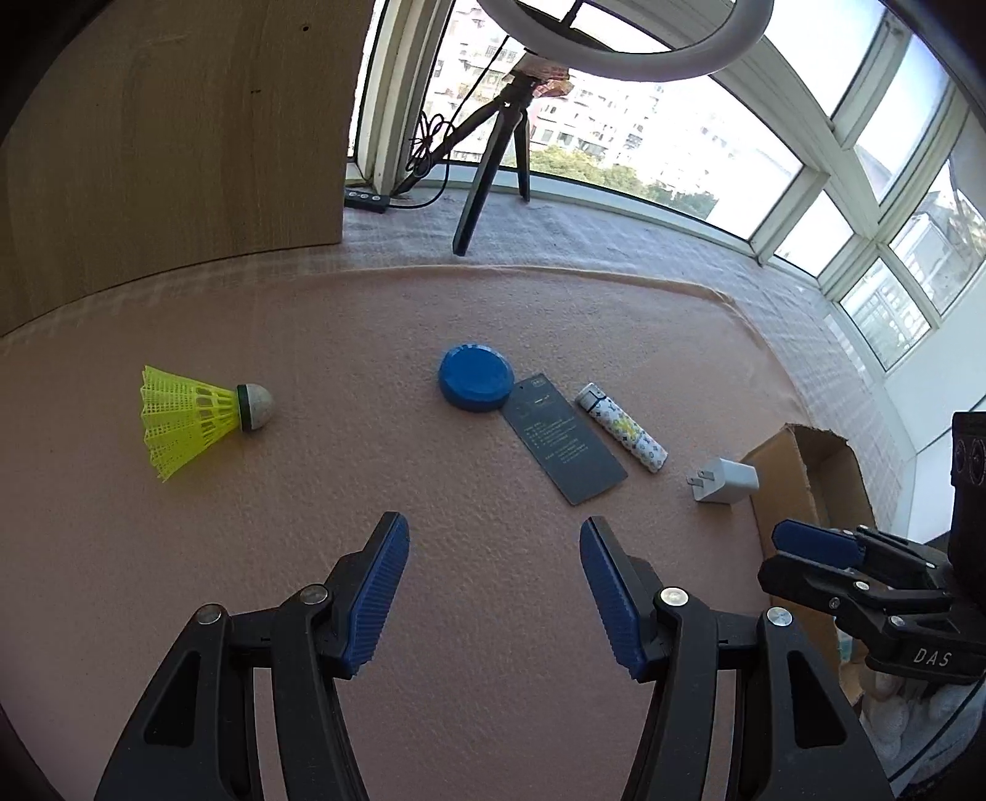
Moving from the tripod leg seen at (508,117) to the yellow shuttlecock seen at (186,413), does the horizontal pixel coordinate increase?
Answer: no
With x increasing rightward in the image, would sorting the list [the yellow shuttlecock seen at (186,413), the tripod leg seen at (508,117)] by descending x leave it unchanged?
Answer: no
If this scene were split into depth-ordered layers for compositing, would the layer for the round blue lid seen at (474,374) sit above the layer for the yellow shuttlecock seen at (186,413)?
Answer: no
